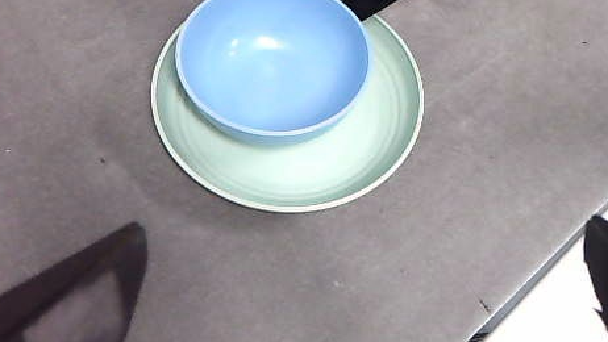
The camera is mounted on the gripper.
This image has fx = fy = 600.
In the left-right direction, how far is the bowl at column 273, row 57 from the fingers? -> Close to 7.8 cm to the left.
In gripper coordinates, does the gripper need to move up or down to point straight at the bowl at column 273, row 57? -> You'd move down.
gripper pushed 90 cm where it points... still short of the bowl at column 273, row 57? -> No.
